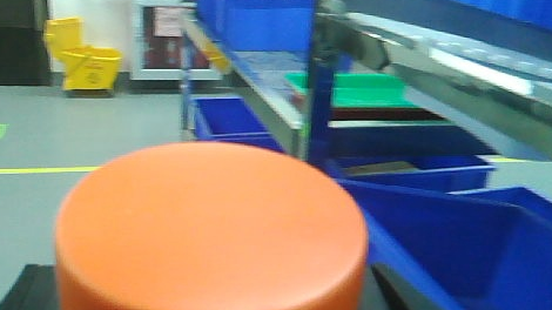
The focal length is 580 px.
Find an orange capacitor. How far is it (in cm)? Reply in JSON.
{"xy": [209, 289], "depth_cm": 7.7}
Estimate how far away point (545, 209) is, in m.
0.955
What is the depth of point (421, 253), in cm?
94.8
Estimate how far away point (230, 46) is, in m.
1.692
